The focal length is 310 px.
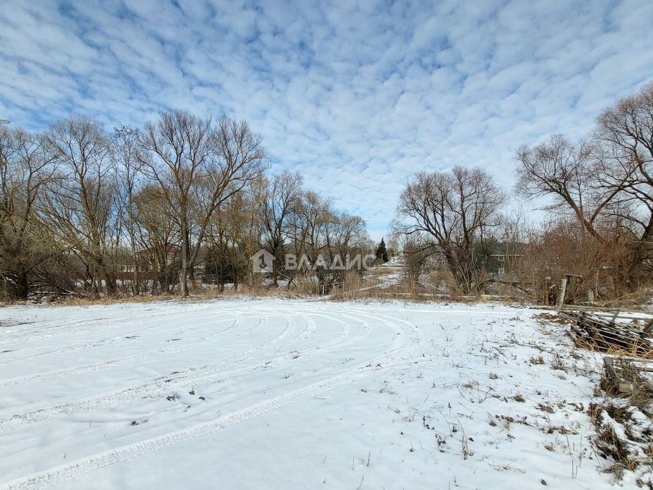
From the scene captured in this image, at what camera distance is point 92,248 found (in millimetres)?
18484

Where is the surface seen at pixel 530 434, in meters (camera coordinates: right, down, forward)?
(2.07, 1.92, 3.31)

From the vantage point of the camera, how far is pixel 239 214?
2341cm

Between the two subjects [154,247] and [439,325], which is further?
[154,247]

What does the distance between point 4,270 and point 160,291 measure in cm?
961

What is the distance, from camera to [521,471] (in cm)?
270

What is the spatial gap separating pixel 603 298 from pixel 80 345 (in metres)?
18.0

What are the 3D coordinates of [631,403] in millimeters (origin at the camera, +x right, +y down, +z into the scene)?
(3542, 1843, 3833)

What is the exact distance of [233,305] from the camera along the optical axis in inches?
573

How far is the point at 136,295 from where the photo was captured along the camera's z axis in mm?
20965

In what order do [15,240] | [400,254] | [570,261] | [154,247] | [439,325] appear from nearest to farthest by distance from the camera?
[439,325] → [570,261] → [15,240] → [154,247] → [400,254]

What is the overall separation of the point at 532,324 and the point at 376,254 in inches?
1964

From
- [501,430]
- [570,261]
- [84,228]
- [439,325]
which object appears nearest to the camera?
[501,430]

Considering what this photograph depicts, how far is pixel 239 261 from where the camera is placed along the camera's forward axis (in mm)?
28299

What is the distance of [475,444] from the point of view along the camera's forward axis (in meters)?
3.14

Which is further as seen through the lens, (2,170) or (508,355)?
(2,170)

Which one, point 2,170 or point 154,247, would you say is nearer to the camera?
point 2,170

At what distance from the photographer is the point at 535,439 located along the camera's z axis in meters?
3.20

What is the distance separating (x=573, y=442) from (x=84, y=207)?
24.5 meters

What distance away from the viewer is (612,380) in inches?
172

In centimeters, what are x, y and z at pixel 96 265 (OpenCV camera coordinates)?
(-1436, 125, 1899)

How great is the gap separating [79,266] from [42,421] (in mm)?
21002

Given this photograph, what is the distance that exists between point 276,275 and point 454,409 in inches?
1171
